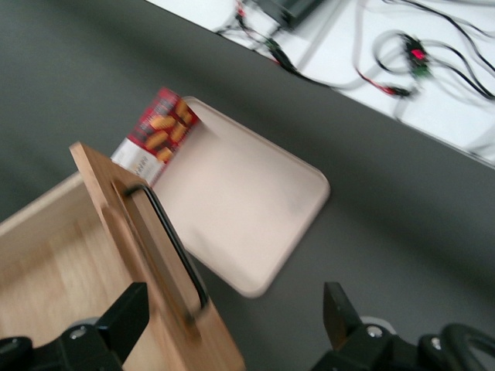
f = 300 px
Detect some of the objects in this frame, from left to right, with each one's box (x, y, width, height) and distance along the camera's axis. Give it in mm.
wooden drawer: [0, 144, 244, 227]; 348 mm
red snack box: [112, 88, 87, 98]; 569 mm
beige plastic tray: [154, 97, 175, 201]; 592 mm

